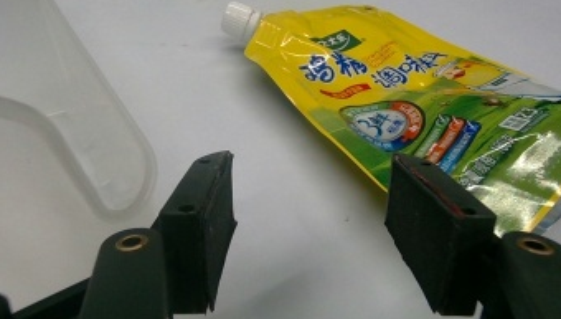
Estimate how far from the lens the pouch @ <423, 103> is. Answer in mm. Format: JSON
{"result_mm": 178}
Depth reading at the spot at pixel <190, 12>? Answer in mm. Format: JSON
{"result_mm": 261}
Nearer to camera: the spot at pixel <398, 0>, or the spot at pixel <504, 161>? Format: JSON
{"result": "spot at pixel <504, 161>"}
